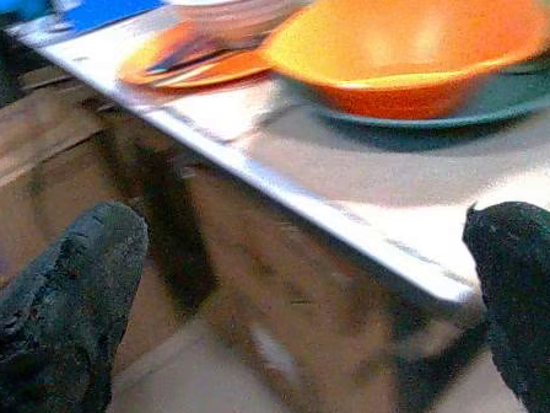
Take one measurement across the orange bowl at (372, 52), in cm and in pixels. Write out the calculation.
Actual span ~ 17.0 cm
Edges: (264, 56), (549, 47)
Apparent span = sqrt((549 - 264)**2 + (56 - 47)**2) = 285 px
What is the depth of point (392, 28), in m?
0.386
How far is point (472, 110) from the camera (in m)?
0.297
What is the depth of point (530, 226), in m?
0.080
